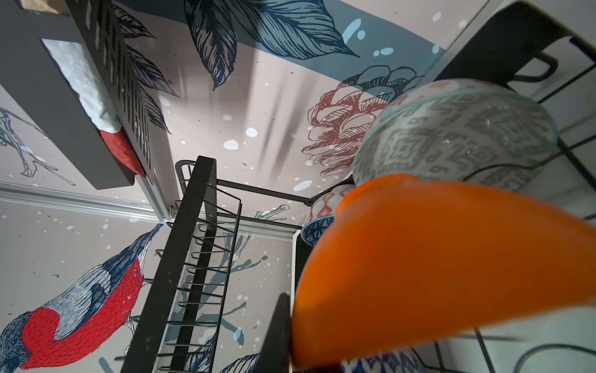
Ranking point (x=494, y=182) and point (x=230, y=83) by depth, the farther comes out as point (x=230, y=83).
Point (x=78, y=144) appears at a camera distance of 19.8 cm.
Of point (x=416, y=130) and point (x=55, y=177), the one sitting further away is point (x=55, y=177).
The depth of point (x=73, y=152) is 20.3 cm.
